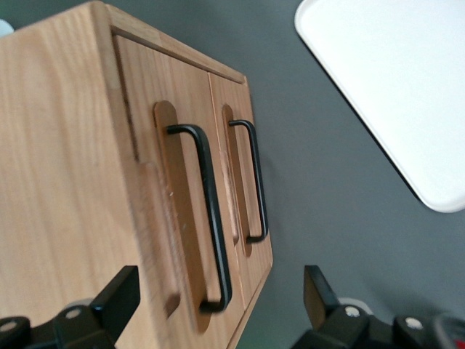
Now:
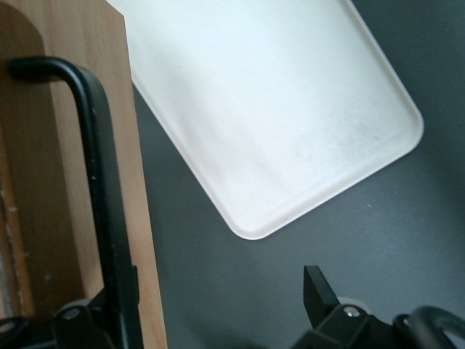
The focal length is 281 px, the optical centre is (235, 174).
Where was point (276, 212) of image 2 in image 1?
out of view
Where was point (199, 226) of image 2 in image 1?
[386, 200]
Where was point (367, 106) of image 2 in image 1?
out of view
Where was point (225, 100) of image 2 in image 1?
[420, 86]
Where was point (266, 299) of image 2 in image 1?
[453, 267]
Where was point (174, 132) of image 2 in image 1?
[367, 118]
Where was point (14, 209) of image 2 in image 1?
on the gripper
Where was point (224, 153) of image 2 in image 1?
[417, 134]
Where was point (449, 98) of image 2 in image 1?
out of view
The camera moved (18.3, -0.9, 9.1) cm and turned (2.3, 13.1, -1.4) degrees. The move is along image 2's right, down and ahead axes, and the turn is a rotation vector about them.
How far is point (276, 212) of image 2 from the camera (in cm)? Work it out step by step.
In image 1: out of view, so can't triangulate
Estimated depth: about 37.3 cm
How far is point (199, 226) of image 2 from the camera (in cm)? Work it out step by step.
In image 1: (386, 200)
Lens distortion: small
Without the rotation = (386, 200) rotated by (-2.3, -13.1, 1.4) degrees = (311, 211)
Disparity in x = 311 - 199 = 112 px
Pixels from centre = 311 - 235 = 76 px
Depth = (focal length * move right - pixels from centre * move ahead) / disparity = (281 * 18.3 - 76 * 9.1) / 112 = (5142.3 - 691.6) / 112 = 4450.7 / 112 = 39.7 cm
